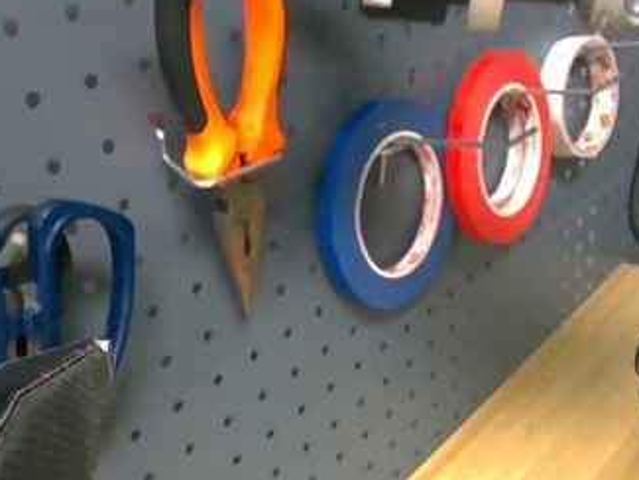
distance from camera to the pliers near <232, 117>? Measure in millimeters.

297

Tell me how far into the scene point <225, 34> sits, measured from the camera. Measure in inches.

12.8

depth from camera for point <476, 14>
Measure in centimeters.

24.0

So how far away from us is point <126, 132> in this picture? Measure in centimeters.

29.6

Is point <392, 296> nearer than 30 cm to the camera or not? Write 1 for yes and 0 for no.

0

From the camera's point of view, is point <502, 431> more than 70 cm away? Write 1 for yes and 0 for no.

0

